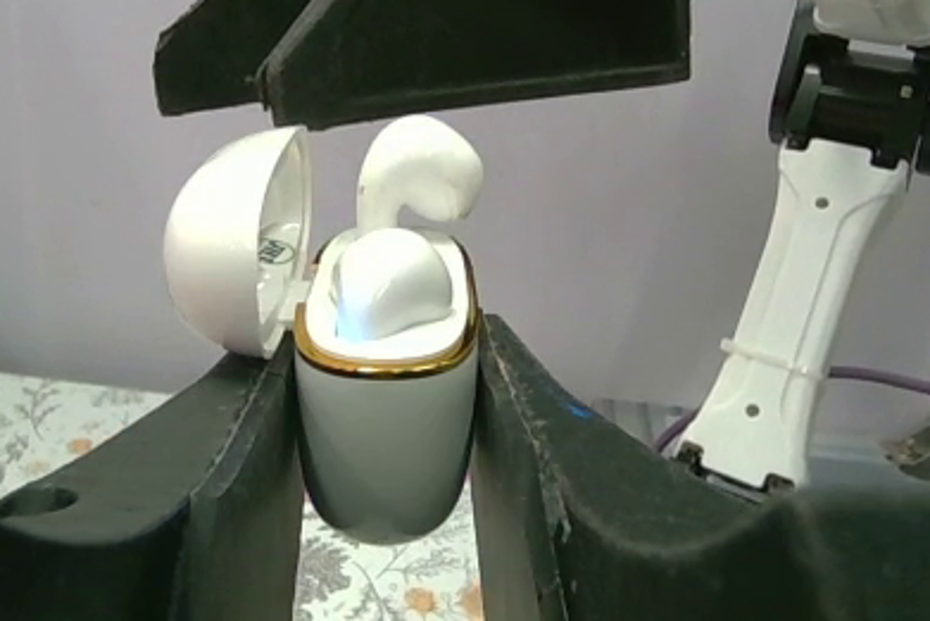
distance camera to the white earbud at (x=376, y=279)	11.0 centimetres
the white earbud at (x=376, y=279) width across	1.4 centimetres
range to the white charging case at (x=384, y=429)	10.8 centimetres
the lid at (x=234, y=260) range from camera	11.1 centimetres
